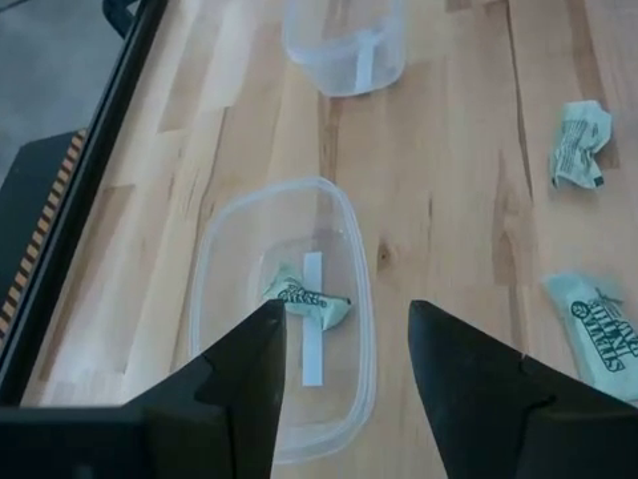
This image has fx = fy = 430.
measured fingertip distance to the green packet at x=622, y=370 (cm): 15
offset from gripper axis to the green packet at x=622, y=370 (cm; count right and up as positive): [13, -6]
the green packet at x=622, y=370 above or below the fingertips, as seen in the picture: below
